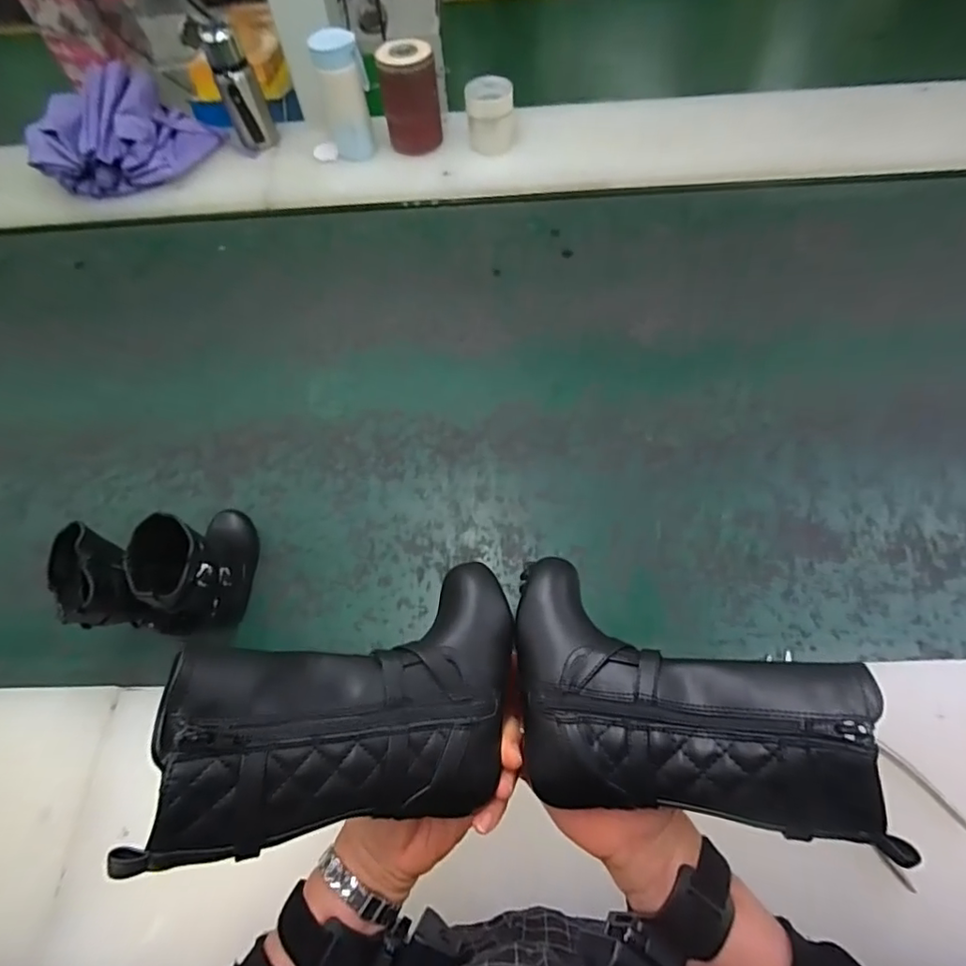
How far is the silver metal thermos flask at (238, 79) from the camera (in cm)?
97.7
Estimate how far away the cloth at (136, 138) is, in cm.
100.3
